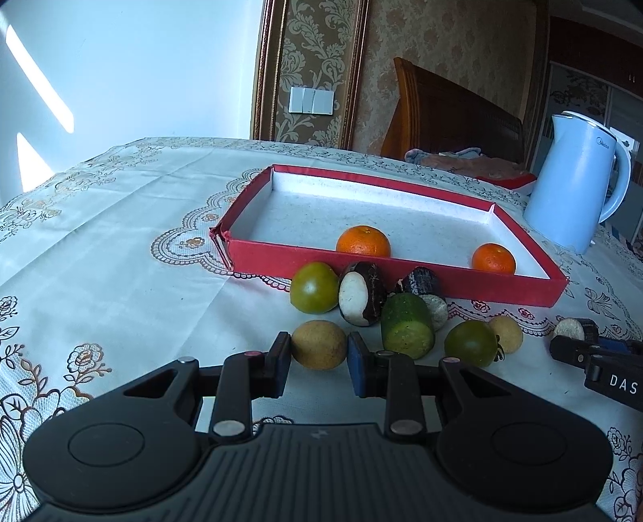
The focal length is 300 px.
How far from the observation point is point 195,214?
30.5cm

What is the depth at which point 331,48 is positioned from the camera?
86.3 cm

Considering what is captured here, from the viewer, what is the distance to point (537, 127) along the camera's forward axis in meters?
2.422

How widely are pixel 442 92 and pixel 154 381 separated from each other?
63.20 inches

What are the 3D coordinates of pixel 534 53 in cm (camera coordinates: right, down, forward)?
(196.5, -192.6, 175.0)

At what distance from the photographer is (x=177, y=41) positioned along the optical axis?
62.9 centimetres

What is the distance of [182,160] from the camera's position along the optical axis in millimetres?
478

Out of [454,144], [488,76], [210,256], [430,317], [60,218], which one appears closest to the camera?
[430,317]

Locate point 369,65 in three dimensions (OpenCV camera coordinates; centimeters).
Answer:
(19.7, -79.8, 103.8)

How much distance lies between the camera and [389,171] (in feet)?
1.830

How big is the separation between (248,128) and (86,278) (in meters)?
0.802

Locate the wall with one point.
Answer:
[36,101]

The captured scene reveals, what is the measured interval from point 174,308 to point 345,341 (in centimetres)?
11.9

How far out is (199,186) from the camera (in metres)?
0.378

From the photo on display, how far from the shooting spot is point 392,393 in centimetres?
7.5

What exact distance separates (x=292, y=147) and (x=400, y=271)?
50.8 cm

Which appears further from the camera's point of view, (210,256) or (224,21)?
(224,21)

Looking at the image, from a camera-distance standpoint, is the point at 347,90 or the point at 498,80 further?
the point at 498,80
